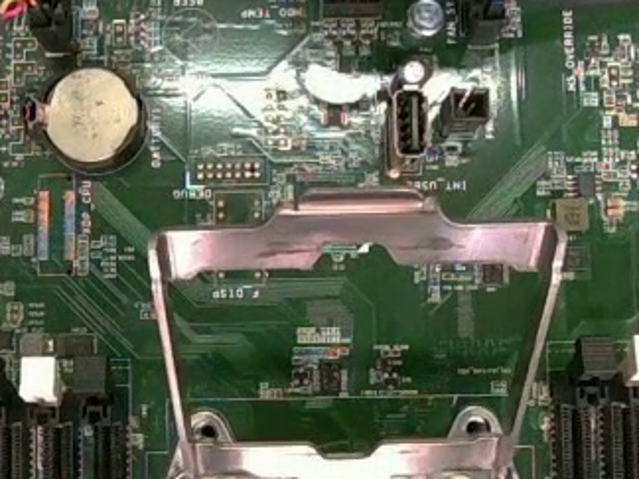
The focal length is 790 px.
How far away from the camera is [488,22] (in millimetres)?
161

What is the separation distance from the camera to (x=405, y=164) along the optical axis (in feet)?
0.541

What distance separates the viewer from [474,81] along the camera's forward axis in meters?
0.171

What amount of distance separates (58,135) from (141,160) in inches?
0.69

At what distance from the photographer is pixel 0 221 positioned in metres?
0.164

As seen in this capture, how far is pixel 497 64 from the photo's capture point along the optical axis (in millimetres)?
172

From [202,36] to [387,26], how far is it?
0.040 meters

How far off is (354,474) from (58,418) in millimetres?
60

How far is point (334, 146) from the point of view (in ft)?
0.551

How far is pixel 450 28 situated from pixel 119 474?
117mm

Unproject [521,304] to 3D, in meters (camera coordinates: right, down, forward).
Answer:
(0.042, 0.014, 0.164)

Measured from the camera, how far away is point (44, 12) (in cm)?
15.5

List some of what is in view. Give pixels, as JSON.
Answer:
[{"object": "cpu cover", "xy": [354, 233]}]

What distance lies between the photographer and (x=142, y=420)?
0.158m

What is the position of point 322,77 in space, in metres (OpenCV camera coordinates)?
(0.000, -0.034, 0.170)
